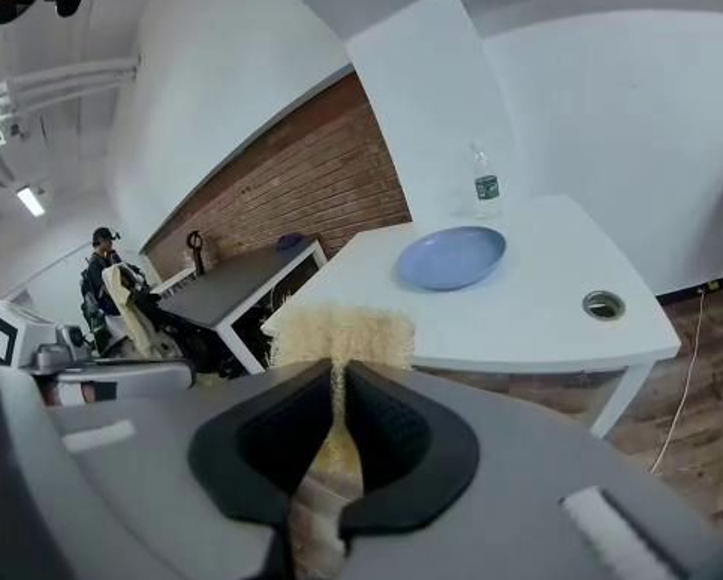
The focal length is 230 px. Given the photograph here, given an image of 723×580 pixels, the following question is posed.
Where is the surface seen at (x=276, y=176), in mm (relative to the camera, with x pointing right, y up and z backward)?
(-516, 683, -1193)

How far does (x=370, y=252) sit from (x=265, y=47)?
3.485 ft

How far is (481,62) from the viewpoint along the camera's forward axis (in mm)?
424

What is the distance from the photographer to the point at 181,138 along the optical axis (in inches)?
44.67

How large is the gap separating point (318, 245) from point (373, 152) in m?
0.636

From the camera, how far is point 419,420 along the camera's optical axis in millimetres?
63

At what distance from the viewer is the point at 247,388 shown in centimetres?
7.2

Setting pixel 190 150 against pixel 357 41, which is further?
pixel 190 150

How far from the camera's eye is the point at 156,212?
198.9 cm

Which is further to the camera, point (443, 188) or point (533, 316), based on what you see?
point (443, 188)

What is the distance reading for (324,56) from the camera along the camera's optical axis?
23.09 inches

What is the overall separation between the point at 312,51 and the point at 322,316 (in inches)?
42.07

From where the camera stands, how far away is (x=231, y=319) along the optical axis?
869mm

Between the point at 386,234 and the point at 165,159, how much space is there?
2.102 metres

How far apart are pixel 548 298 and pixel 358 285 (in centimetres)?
41.6

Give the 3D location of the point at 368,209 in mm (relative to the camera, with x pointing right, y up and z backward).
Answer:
(42, 410, -1100)

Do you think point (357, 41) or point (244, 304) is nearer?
point (357, 41)

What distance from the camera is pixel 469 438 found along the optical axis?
0.168 ft

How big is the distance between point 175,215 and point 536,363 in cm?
309.0

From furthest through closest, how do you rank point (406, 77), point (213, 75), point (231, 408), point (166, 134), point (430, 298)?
point (166, 134) > point (213, 75) > point (406, 77) > point (430, 298) > point (231, 408)

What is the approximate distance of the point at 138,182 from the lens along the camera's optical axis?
6.056 ft

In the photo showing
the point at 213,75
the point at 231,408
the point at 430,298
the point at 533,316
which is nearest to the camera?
the point at 231,408

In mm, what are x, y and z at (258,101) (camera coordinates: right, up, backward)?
(-497, 909, -796)
